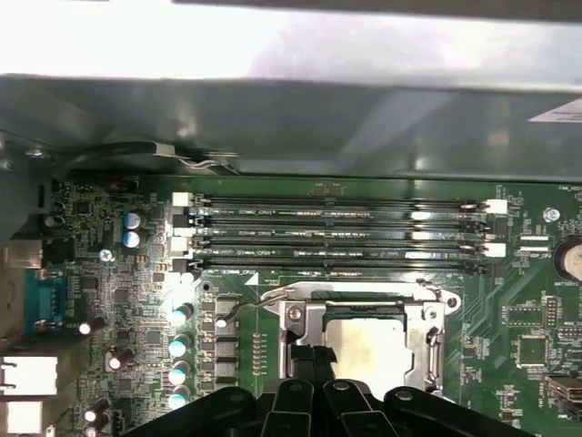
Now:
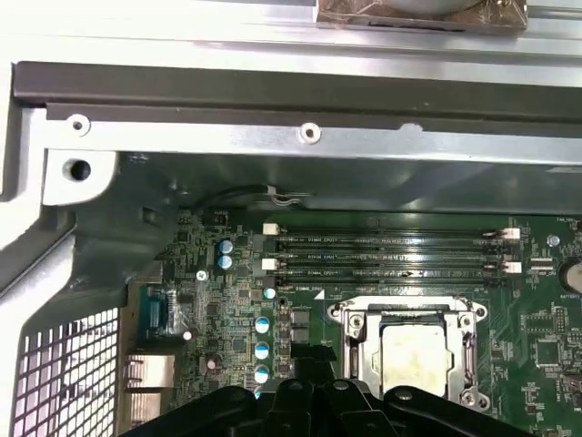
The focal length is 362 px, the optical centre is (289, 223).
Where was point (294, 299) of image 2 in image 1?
[220, 285]
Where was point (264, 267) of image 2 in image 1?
[174, 246]
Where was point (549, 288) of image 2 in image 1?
[541, 273]
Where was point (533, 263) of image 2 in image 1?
[523, 243]
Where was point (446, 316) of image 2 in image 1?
[408, 307]
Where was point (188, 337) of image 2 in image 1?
[86, 330]
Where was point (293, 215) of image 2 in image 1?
[219, 181]
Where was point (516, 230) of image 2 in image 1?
[504, 202]
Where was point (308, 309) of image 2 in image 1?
[238, 296]
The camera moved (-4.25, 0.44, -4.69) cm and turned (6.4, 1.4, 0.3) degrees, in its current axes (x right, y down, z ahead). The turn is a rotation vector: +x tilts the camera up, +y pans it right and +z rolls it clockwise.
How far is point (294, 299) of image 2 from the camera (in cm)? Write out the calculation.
Match in image 1: (220, 285)
Lens distortion: small
Corrected for the turn = (220, 285) rotated by (-6.4, -1.4, -0.3) degrees = (209, 328)
Parallax in x = 209 - 294 = -85 px
Pixels from centre = 209 - 289 = -80 px
Depth = (focal length * move right - pixels from centre * move ahead) / parallax = (362 * (-4.25) - (-80) * (-4.69)) / (-85) = (-1538.5 - 375.2) / (-85) = -1913.7 / (-85) = 22.5 cm
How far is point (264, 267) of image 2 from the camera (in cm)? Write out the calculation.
Match in image 1: (174, 246)
Lens distortion: small
Corrected for the turn = (174, 246) rotated by (-6.4, -1.4, -0.3) degrees = (163, 288)
Parallax in x = 163 - 264 = -101 px
Pixels from centre = 163 - 289 = -126 px
Depth = (focal length * move right - pixels from centre * move ahead) / parallax = (362 * (-4.25) - (-126) * (-4.69)) / (-101) = (-1538.5 - 590.94) / (-101) = -2129.44 / (-101) = 21.1 cm
